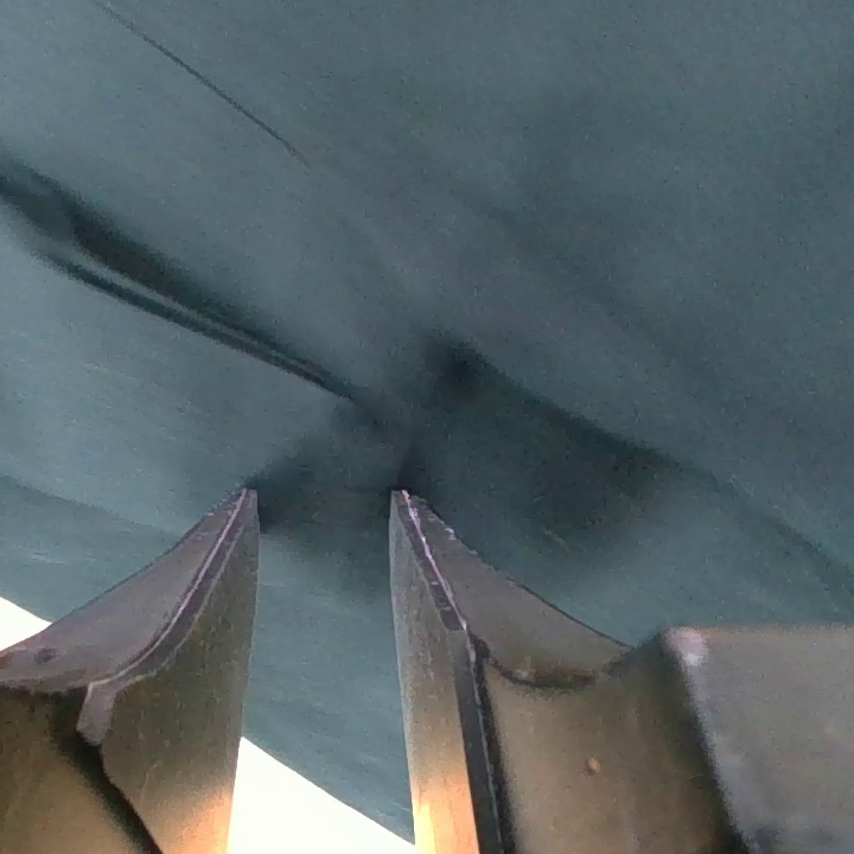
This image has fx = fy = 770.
- the fabric near (636, 256) depth value (mm): 122
- the fabric near (636, 256) sideways distance from gripper (mm; use signs: + is right): 51
